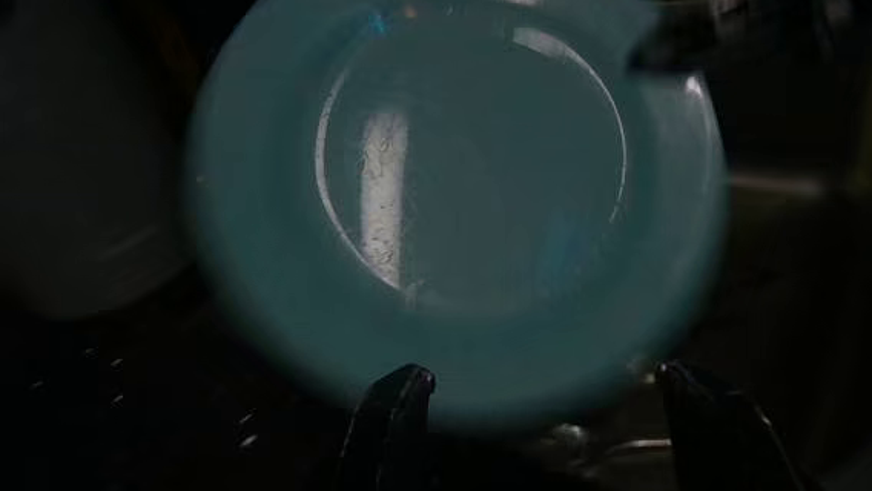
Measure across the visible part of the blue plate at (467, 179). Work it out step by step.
Physical span ≈ 19.0 cm
Endpoints: (193, 196), (722, 165)
Span in pixels = √((722 - 193)² + (196 - 165)²) = 530 px
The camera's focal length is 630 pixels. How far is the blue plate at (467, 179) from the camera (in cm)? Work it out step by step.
Distance = focal length · physical span / span in pixels = 630 · 19.0 / 530 = 22.6 cm
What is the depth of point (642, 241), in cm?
22.4
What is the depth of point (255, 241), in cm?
21.6
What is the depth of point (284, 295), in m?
0.213
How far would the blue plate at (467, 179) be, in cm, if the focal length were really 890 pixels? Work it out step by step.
Distance = focal length · physical span / span in pixels = 890 · 19.0 / 530 = 31.9 cm
